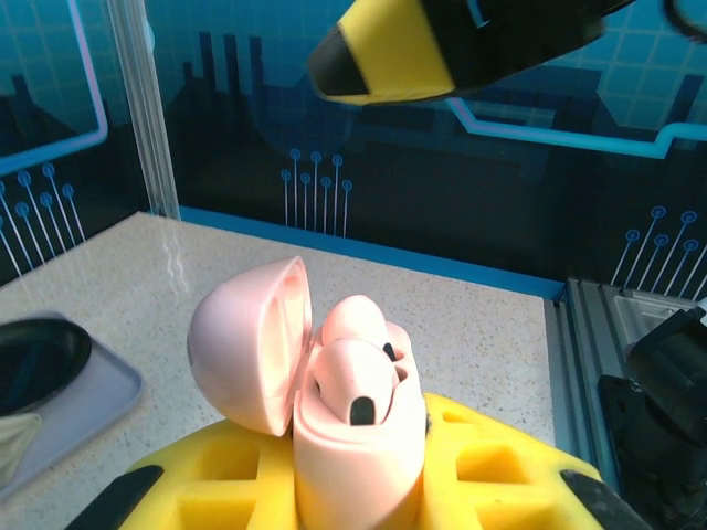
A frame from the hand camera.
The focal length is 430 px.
In the depth comparison of the open pink case at <343, 442> and the tray at <106, 398>, the closer one is the open pink case.
Looking at the spot at pixel <28, 465> and the tabletop at <464, 320>, the camera sits closer to the spot at pixel <28, 465>.
From where the picture was taken, the spot at pixel <577, 466> is about 6 cm away.
The distance from the camera to the spot at pixel <27, 256> is 60 cm.
The distance from the camera to the spot at pixel <146, 420> is 41 cm.
Looking through the camera, the spot at pixel <346, 126> is about 66 cm away.
